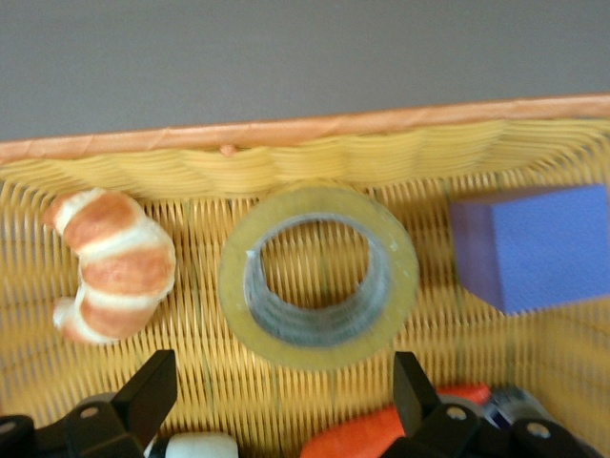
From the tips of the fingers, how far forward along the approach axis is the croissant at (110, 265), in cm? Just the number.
5.4
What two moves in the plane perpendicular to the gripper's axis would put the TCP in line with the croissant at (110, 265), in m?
0.105 to the left, then 0.039 up
